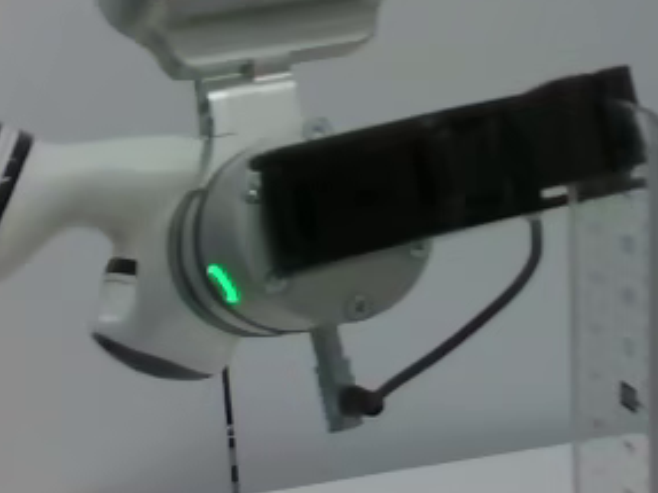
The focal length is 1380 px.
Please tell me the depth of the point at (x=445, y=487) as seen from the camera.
883 mm
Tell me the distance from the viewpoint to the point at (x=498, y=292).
933 mm
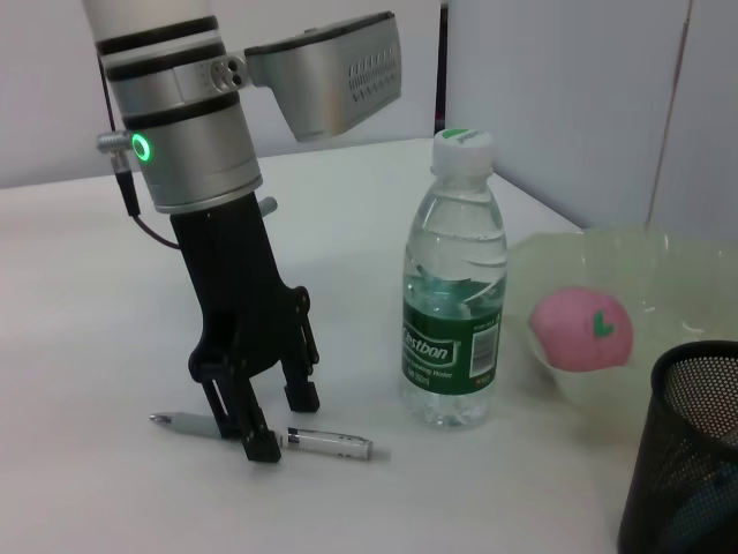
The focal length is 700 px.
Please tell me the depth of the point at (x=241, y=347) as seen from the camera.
365 mm
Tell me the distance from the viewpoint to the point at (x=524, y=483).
395 mm
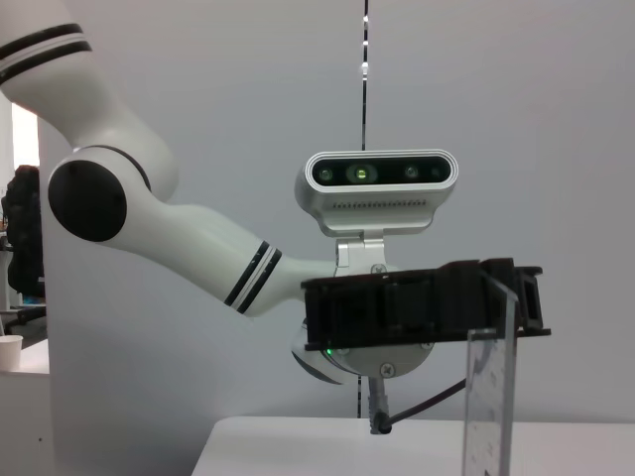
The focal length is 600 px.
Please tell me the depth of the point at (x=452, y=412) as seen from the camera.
840 mm
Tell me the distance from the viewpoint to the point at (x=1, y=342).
1408 mm
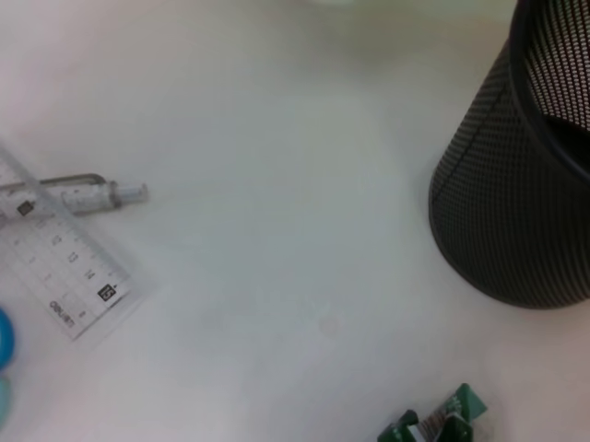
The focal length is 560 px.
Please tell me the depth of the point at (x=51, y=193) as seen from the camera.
221 mm
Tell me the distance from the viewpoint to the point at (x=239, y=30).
252 mm
